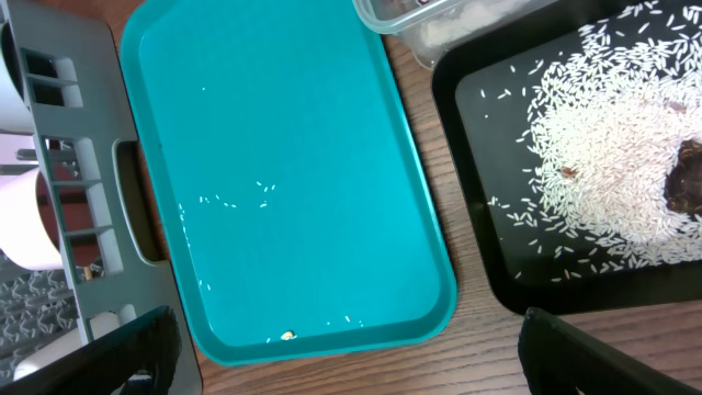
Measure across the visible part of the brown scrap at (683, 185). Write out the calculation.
Real span ≈ 4.2 cm
Opposite edges: (683, 144), (683, 212)
Span in the image = 212 - 144 = 68 px
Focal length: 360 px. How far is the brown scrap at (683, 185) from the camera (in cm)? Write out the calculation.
Distance = focal length × real span / span in the image = 360 × 4.2 / 68 = 22.2 cm
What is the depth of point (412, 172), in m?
0.294
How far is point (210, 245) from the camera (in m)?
0.395
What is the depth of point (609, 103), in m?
0.235
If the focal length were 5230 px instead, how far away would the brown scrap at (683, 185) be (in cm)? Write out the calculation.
Distance = focal length × real span / span in the image = 5230 × 4.2 / 68 = 323.0 cm
